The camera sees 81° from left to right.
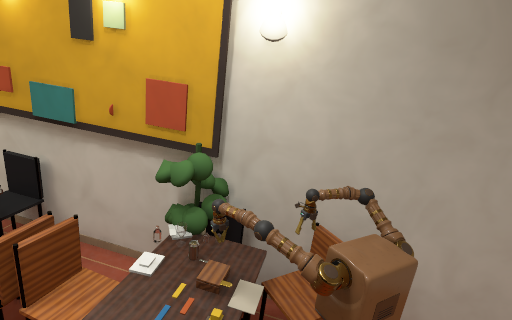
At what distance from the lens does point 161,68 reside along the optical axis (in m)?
2.27

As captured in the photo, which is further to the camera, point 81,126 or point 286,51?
point 81,126

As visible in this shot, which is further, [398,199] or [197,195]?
[197,195]

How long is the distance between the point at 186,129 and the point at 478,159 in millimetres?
2054

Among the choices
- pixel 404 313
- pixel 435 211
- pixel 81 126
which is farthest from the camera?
pixel 81 126

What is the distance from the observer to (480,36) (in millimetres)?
1777

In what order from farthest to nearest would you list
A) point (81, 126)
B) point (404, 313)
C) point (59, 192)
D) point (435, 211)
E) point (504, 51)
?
point (59, 192)
point (81, 126)
point (404, 313)
point (435, 211)
point (504, 51)

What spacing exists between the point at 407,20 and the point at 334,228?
1.52 metres

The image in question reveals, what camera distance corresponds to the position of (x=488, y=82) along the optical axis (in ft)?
6.00

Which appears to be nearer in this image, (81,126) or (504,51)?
(504,51)

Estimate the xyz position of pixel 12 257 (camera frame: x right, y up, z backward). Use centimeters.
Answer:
(-144.9, -58.0, -178.4)

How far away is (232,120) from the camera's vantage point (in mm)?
2331

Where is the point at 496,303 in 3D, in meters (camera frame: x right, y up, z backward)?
(1.760, -1.050, -2.195)

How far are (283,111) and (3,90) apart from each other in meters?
2.54

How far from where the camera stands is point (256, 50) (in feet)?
7.01

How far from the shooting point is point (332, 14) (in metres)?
1.95

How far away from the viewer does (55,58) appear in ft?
8.16

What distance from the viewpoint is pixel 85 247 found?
305.9cm

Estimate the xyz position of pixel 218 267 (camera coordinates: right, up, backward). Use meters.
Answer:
(-0.224, -0.641, -1.789)

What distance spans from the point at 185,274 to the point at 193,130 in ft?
3.51

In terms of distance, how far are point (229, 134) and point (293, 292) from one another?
128.0cm

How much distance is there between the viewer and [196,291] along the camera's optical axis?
1677 millimetres

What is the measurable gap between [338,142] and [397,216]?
2.304 ft
